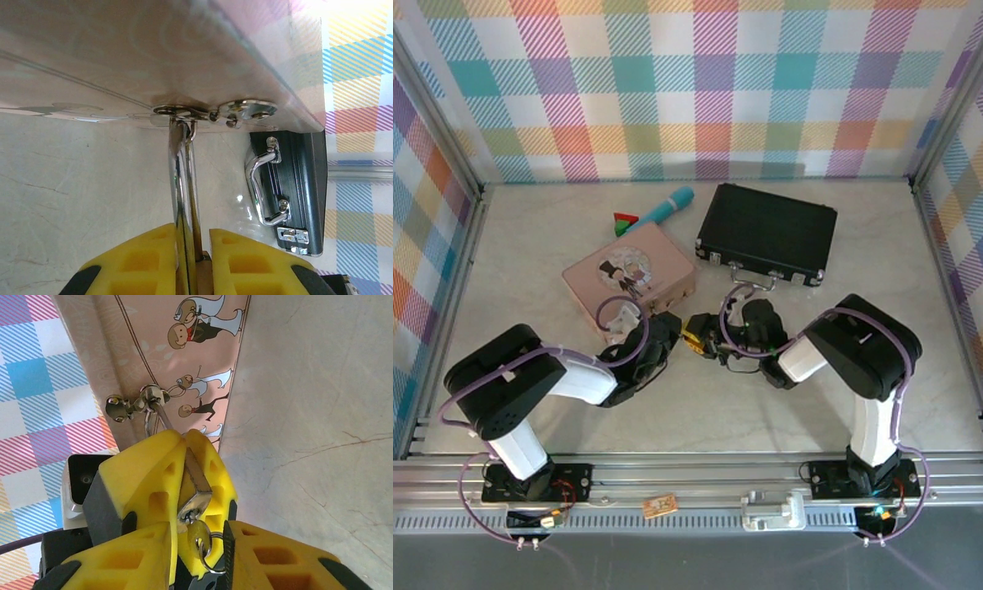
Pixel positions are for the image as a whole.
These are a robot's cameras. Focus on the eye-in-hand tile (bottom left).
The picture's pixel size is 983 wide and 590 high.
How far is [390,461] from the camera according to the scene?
0.232ft

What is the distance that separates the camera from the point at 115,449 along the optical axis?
2.125ft

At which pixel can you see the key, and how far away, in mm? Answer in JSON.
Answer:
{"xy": [201, 531], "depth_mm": 103}

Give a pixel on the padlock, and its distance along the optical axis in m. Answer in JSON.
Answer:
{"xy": [198, 479], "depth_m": 0.098}

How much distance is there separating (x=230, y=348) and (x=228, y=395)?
0.038m

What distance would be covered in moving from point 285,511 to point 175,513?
0.253ft

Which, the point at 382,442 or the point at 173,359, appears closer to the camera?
the point at 382,442

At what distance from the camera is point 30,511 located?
1.990 ft

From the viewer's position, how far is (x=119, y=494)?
3.43 inches

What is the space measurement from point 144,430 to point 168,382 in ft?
0.111

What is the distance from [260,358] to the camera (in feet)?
0.400

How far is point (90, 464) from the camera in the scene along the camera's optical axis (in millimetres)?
177

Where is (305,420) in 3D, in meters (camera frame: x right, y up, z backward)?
(0.048, 0.010, -0.103)

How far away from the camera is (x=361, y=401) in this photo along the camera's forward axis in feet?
0.245

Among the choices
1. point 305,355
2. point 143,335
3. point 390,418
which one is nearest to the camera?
point 390,418

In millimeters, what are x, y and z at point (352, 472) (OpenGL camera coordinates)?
(57, -11, -85)

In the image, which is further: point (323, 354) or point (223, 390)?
point (223, 390)

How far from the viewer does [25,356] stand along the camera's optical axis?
592mm

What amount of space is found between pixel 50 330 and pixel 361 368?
72.1 centimetres
